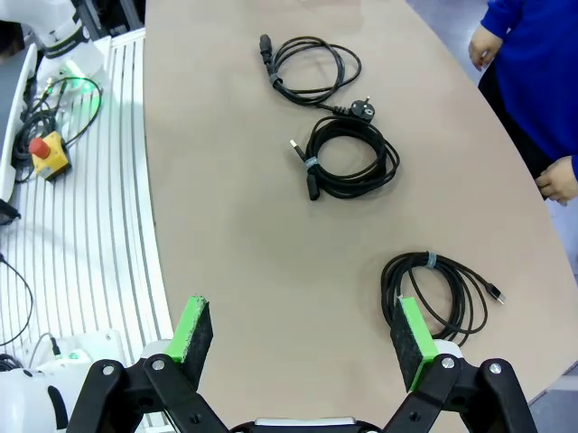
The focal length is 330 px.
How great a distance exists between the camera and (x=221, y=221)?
0.416m

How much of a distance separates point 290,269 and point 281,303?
43mm

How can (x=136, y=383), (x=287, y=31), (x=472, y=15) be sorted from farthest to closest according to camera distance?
(x=472, y=15)
(x=287, y=31)
(x=136, y=383)

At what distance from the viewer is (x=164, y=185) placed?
0.434 meters

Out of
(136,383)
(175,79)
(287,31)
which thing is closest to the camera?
(136,383)

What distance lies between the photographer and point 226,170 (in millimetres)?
443

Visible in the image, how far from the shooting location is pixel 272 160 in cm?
44.9

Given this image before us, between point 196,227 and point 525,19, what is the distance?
0.787m

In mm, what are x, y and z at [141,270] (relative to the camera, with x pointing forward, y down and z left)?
(536, 83, 263)

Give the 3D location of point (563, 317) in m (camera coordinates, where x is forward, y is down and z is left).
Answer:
(0.370, 0.149, -0.429)

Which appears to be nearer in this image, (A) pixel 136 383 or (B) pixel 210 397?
(A) pixel 136 383

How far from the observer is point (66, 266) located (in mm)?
534

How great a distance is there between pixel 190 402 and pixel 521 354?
0.469 meters

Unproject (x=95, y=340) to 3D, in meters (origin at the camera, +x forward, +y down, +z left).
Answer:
(0.476, 0.205, 0.340)

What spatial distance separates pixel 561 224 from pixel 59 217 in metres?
2.156

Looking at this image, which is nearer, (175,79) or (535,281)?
(535,281)

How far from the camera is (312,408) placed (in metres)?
0.338

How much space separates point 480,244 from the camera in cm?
41.1

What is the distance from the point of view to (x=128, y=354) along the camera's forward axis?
0.481m

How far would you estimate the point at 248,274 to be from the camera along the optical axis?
0.392 metres

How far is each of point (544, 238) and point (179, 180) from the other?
0.570 m

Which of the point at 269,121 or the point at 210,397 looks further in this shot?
the point at 269,121

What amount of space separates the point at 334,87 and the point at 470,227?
29.4cm
